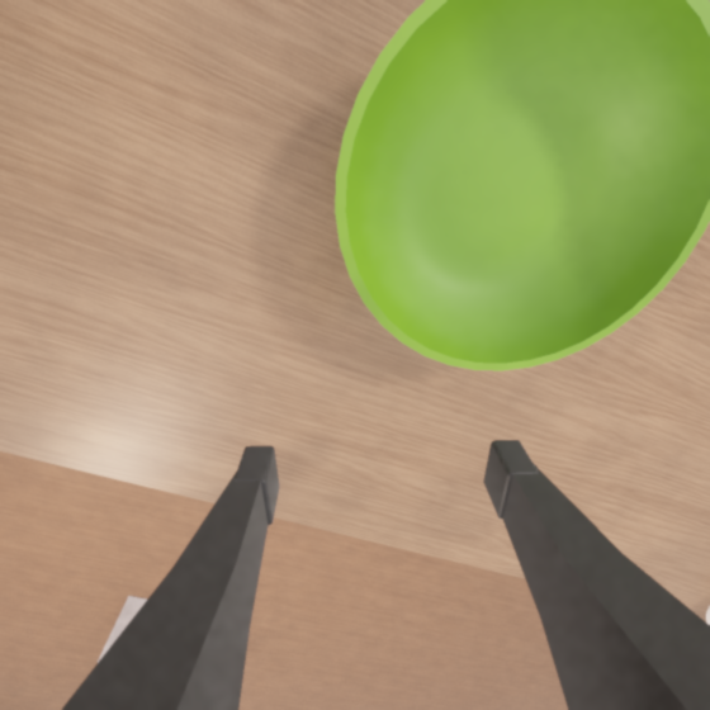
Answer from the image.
Tell me whether the bowl at (526,173) is closer to the camera than the spot at pixel (435,569). Yes or no?
Answer: Yes
Judging from the image, how far is the bowl at (526,173) from the spot at pixel (179,342) in millimeters?
Answer: 150
Please give distance of the spot at pixel (258,12) from the spot at pixel (435,569). In millimeters, please.
Answer: 1657
I'm checking: the spot at pixel (258,12) further than 58 millimetres from the camera? Yes or no?
Answer: Yes
Range to the spot at pixel (179,342) in millimeters?
Answer: 166
